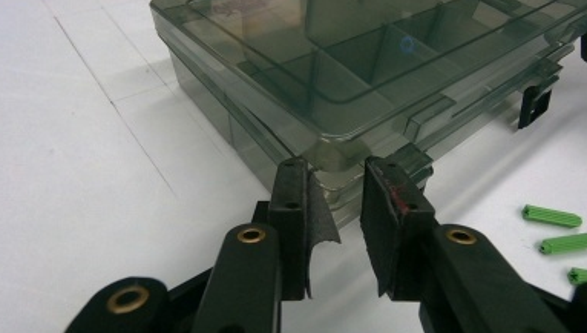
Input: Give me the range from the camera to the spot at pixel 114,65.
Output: That's 20.3 centimetres.
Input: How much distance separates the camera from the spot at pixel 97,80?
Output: Close to 19.2 centimetres.
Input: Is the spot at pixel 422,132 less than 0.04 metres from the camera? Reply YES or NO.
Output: NO
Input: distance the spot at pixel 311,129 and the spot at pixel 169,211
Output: About 8.6 centimetres.
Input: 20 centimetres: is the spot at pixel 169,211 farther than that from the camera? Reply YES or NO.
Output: NO
